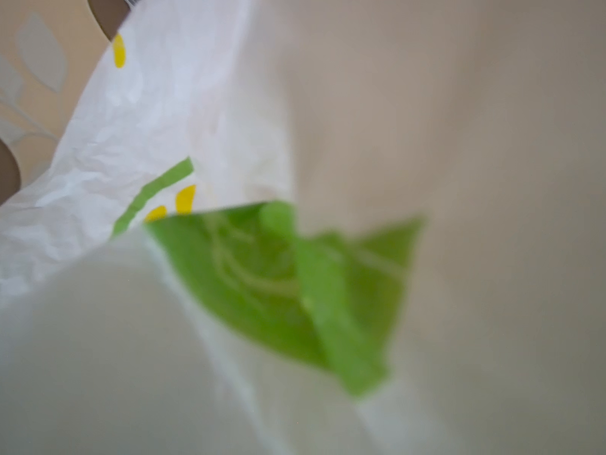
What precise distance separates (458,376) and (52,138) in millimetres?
519

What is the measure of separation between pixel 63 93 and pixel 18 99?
4.6 cm

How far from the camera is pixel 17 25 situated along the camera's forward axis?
33.3 cm

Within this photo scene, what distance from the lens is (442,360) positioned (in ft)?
0.398

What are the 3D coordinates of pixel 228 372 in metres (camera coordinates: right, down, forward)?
(-0.042, 0.078, 0.151)

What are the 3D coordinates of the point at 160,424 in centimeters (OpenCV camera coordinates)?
(-3.5, 4.5, 6.6)

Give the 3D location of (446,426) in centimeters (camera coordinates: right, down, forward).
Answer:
(4.6, 5.9, 7.9)

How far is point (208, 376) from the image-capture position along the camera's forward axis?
89mm

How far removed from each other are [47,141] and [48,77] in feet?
0.258

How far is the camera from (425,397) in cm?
11.9

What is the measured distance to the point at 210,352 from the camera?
0.159 meters

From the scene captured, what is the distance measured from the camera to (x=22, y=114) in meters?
0.347

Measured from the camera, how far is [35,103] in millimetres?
354

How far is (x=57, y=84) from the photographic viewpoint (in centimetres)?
36.7

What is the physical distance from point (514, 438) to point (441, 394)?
0.195 ft

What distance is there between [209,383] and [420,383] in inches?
3.80

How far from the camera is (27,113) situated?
1.147ft
